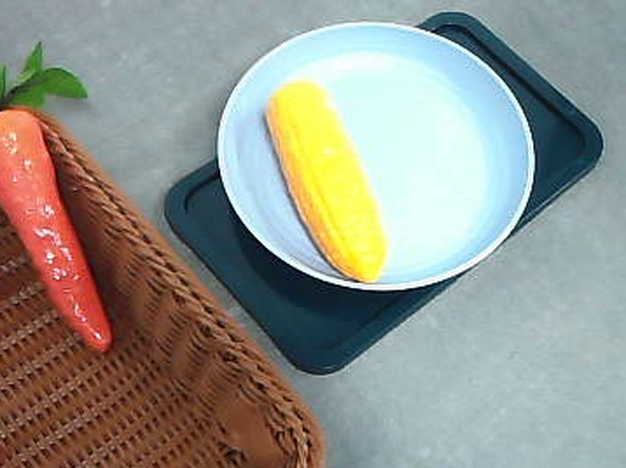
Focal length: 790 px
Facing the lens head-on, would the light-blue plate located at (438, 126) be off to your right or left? Left
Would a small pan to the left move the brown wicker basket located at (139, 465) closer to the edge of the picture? No
